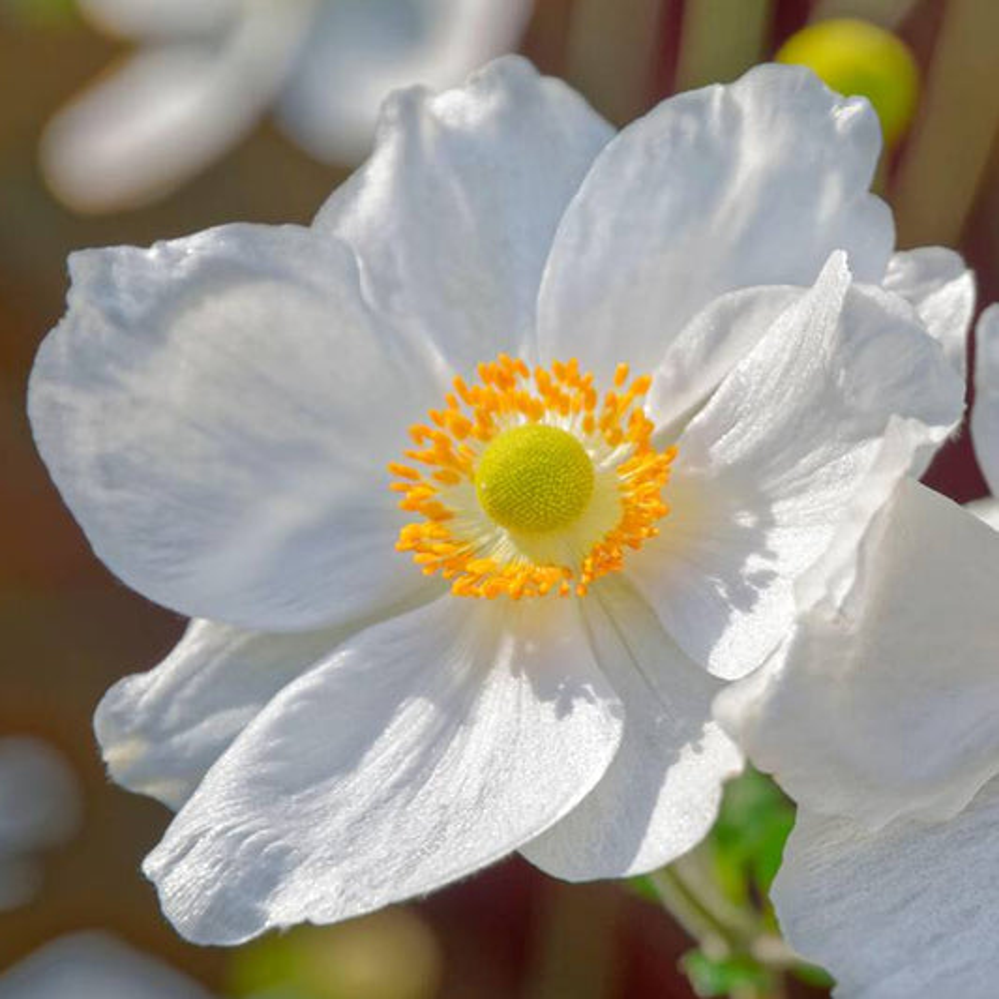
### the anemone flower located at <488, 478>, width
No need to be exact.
3 inches.

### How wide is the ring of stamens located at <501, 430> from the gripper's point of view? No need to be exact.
1 inch.

